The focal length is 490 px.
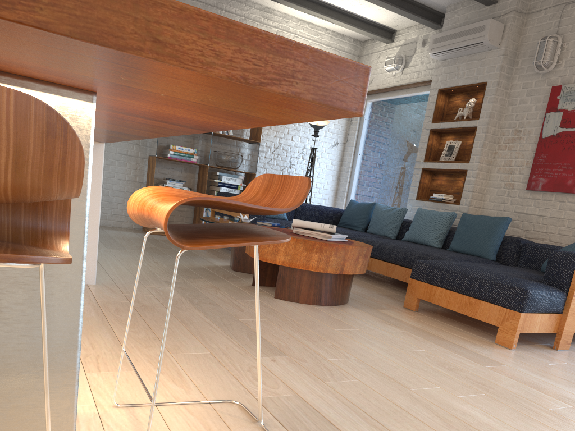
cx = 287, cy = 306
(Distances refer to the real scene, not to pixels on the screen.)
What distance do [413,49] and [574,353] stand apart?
4672 mm

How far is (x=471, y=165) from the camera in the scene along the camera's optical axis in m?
5.16

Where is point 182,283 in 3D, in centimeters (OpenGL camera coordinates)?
(-74, 16, -346)

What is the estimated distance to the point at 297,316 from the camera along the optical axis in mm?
3032

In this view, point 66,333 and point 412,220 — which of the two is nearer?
point 66,333

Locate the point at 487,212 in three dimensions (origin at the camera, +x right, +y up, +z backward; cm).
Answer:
(211, 100, -518)

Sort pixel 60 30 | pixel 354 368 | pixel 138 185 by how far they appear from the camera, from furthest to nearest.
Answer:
pixel 138 185, pixel 354 368, pixel 60 30

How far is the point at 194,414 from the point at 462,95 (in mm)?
5301

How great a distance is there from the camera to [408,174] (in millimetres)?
6363

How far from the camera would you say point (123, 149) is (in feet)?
19.6

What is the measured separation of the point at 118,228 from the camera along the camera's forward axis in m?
6.09

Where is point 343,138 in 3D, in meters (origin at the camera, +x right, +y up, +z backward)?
(0.84, 2.54, -7.39)

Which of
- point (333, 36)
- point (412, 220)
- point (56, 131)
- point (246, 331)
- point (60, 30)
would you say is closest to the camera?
point (56, 131)

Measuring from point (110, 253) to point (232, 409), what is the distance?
10.00 ft

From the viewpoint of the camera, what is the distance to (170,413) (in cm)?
153

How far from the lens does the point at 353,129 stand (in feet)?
23.8

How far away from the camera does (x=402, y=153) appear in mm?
6462

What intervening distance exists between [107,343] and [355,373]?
3.51 ft

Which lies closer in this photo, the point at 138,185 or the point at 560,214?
the point at 560,214

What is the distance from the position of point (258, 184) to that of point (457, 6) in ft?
17.2

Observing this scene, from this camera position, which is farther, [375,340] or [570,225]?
[570,225]

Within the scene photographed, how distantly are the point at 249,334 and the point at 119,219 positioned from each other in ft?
14.2

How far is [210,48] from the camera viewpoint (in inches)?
24.5
